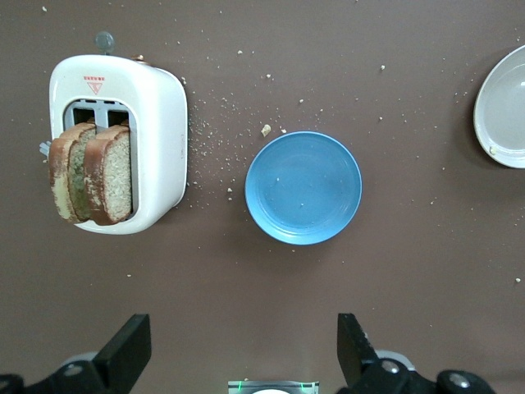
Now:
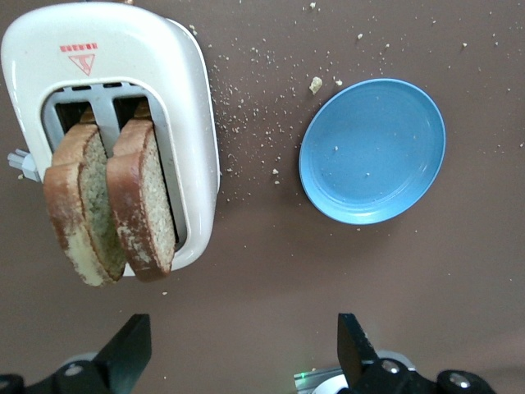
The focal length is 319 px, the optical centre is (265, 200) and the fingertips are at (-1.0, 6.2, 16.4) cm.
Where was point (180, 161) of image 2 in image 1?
[140, 156]
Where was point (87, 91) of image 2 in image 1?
[93, 103]
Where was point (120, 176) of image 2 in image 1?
[93, 148]
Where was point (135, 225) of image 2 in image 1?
[95, 178]
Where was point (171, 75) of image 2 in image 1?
[144, 102]
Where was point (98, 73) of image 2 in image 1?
[101, 94]
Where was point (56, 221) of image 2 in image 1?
[51, 167]
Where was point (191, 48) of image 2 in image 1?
[172, 90]
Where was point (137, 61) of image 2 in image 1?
[125, 91]
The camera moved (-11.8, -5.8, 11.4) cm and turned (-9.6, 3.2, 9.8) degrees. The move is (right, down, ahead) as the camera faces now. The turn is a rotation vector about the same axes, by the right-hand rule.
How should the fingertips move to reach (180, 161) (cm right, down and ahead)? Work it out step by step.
In image 1: (140, 156)
Lens distortion: small
With the camera's turn undone = (140, 156) rotated by (9.6, -3.2, -9.8) degrees = (104, 123)
Parallax in x = 104 - 180 = -76 px
Pixels from centre = 104 - 265 = -161 px
Depth = (focal length * move right - pixels from centre * move ahead) / parallax = (319 * (-11.8) - (-161) * 11.4) / (-76) = (-3764.2 - (-1835.4)) / (-76) = -1928.8 / (-76) = 25.4 cm
Right of the camera = (x - centre x) * depth / focal length = (180 - 265) * 25.4 / 319 = -6.8 cm
Down from the camera = (y - centre y) * depth / focal length = (161 - 200) * 25.4 / 319 = -3.1 cm
From the fingertips = (right, down, depth) - fingertips = (-6.8, -3.1, 25.4) - (-1.0, 6.2, 16.4) = (-5.8, -9.3, 9.0) cm
Between the fingers? no
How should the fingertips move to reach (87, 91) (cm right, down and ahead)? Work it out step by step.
In image 1: (93, 103)
Lens distortion: small
With the camera's turn undone = (93, 103) rotated by (9.6, -3.2, -9.8) degrees = (37, 73)
Parallax in x = 37 - 87 = -50 px
Pixels from centre = 37 - 265 = -228 px
Depth = (focal length * move right - pixels from centre * move ahead) / parallax = (319 * (-11.8) - (-228) * 11.4) / (-50) = (-3764.2 - (-2599.2)) / (-50) = -1165 / (-50) = 23.3 cm
Right of the camera: about -13.2 cm
Down from the camera: about -8.0 cm
From the fingertips = (right, down, depth) - fingertips = (-13.2, -8.0, 23.3) - (-1.0, 6.2, 16.4) = (-12.2, -14.2, 6.9) cm
Between the fingers? no
